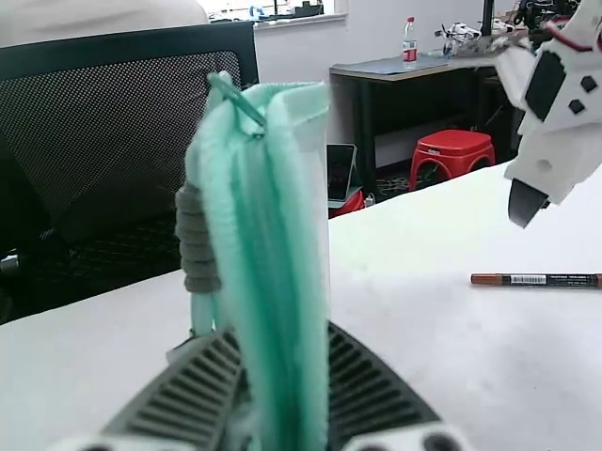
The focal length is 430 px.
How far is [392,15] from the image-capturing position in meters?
2.470

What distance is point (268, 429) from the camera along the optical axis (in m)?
0.097

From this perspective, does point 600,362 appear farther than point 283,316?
Yes

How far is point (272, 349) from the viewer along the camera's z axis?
3.81 inches

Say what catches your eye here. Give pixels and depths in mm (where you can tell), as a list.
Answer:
- pouch (269, 235): 96 mm
- black mesh chair (113, 122)
- red stool (456, 150)

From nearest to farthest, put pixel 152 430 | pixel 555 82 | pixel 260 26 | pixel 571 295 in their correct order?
1. pixel 152 430
2. pixel 555 82
3. pixel 571 295
4. pixel 260 26

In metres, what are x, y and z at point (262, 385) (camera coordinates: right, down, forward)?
(-0.007, 0.037, 0.096)

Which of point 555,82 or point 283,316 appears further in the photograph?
point 555,82

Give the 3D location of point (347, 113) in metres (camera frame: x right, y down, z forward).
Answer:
(0.330, -0.649, 2.557)

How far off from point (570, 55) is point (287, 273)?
0.790 ft

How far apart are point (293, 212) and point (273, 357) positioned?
1.30 inches

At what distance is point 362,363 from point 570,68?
236mm

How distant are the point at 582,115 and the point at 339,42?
2.362m

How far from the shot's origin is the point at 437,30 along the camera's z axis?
258.6 centimetres

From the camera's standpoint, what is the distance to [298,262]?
0.095m

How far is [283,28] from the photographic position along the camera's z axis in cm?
227.8

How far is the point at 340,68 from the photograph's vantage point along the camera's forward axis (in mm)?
2388

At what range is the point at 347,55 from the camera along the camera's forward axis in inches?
96.64
